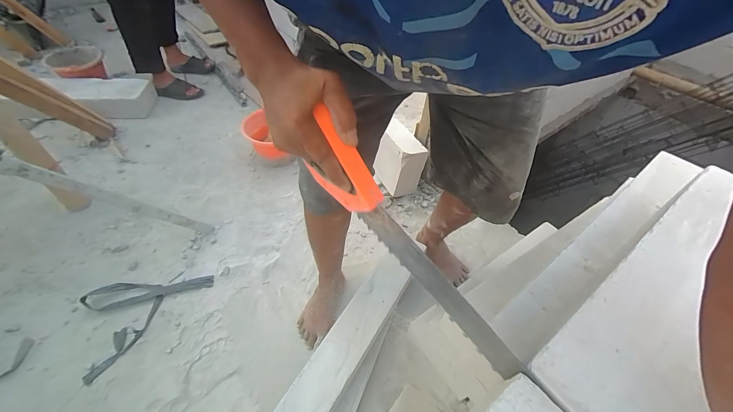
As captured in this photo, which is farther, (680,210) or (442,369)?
(442,369)

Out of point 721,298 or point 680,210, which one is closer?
point 721,298

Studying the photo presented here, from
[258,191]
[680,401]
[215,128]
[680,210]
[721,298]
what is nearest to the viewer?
[721,298]

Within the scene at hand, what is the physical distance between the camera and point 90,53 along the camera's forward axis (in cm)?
172.8

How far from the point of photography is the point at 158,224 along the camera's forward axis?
1.125 meters

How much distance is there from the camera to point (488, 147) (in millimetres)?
551

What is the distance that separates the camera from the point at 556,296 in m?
0.419

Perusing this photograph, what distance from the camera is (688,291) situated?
0.320m

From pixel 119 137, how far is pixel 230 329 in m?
1.154

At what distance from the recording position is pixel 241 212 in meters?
1.176

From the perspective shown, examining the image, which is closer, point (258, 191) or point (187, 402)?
point (187, 402)

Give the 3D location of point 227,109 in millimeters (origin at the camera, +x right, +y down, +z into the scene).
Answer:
(-733, -506, 1624)

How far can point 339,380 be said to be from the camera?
70.2 cm

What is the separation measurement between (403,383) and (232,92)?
5.451 ft

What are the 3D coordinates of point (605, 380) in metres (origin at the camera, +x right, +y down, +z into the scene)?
(0.204, 0.149, 0.264)

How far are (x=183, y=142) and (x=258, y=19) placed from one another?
4.601ft

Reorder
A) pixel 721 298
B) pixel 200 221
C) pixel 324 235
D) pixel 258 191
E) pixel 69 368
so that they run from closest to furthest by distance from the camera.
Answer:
pixel 721 298
pixel 324 235
pixel 69 368
pixel 200 221
pixel 258 191

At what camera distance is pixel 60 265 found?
1.036 m

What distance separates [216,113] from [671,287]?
179.5cm

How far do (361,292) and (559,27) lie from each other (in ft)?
2.499

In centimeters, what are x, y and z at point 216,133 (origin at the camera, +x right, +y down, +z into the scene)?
(-74.1, -36.0, 152.6)

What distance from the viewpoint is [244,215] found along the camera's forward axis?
1.166 metres

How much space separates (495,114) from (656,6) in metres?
0.402
